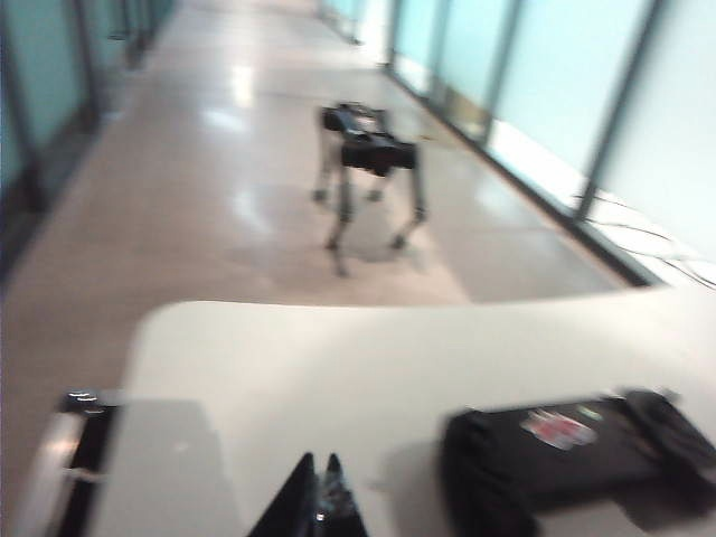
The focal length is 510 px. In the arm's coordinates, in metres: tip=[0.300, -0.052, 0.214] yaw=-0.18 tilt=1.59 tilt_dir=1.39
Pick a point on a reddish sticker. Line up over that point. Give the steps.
Reddish sticker: at (561, 431)
Spot straight below the gripper: below the image
Error right in the image ~ 0.173 m
Error up in the image ~ 0.238 m
Image right, in the arm's axes = (cos(yaw), sin(yaw)) = (cos(-0.18), sin(-0.18)) = (0.984, -0.179)
Image up, in the arm's axes = (-sin(yaw), cos(yaw)) = (0.179, 0.984)
Move = error right * image right + error up * image up = 0.173 * (0.984, -0.179) + 0.238 * (0.179, 0.984) = (0.213, 0.203) m
Target = tip + move = (0.300, -0.052) + (0.213, 0.203) = (0.513, 0.151) m
Length of the move = sqrt(0.213**2 + 0.203**2) = 0.294 m
Already lined up (within 0.02 m)? 0.294 >= 0.02, so no
